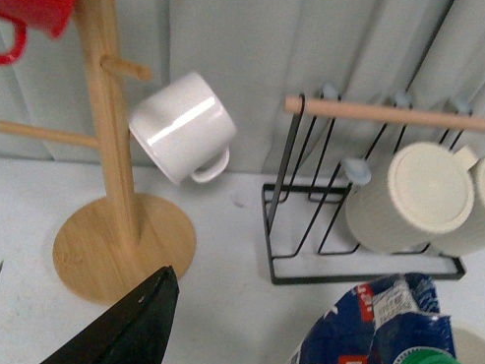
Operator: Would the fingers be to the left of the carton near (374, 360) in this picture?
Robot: yes
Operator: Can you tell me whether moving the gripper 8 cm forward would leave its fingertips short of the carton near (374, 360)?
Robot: no
